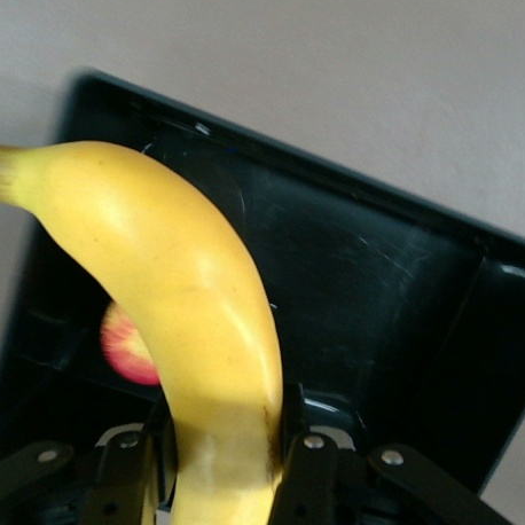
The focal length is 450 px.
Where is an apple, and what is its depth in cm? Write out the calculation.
Location: (123, 346)
Endpoints: (105, 312), (141, 383)
Size in pixels = sqrt((141 - 105)**2 + (383 - 312)**2) = 80 px
Actual size ~ 5.5 cm
Distance from the camera = focal length * actual size / size in pixels = 450 * 5.5 / 80 = 30.9 cm
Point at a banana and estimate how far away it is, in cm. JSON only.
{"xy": [127, 218], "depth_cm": 11.7}
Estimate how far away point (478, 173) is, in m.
0.35
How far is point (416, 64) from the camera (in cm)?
32.6
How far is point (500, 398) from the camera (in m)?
0.31
